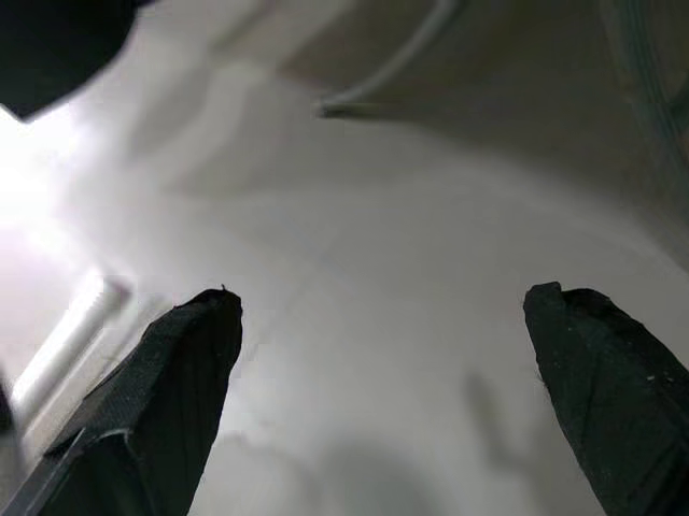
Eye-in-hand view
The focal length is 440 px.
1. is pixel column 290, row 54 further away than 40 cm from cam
yep
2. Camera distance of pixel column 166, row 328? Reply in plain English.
The distance between the lens and pixel column 166, row 328 is 7.6 cm.
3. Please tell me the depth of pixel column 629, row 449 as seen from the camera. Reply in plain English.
Pixel column 629, row 449 lies at roughly 6.8 cm from the camera.
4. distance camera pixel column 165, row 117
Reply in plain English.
Pixel column 165, row 117 lies at roughly 83.9 cm from the camera.
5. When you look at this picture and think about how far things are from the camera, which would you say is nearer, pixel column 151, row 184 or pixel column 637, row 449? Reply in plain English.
Of pixel column 151, row 184 and pixel column 637, row 449, nearest the camera position is pixel column 637, row 449.
